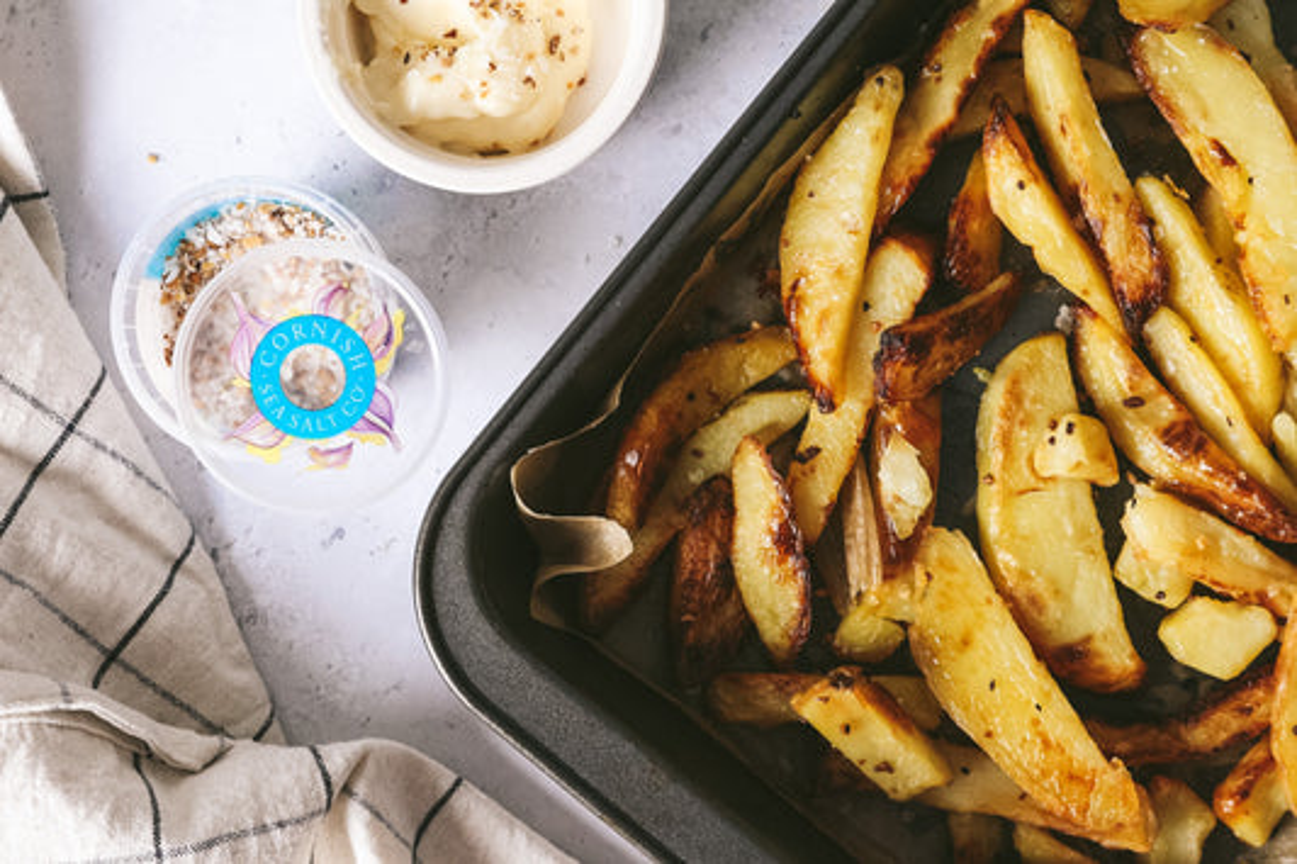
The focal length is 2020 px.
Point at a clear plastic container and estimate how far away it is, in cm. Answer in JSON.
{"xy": [310, 376], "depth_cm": 52.6}
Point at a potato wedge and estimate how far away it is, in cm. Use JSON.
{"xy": [1042, 517], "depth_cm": 49.3}
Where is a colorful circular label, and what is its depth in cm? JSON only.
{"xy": [276, 388], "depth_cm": 52.4}
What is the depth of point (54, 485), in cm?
53.4
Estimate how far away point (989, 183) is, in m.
0.486
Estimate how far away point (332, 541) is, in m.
0.546
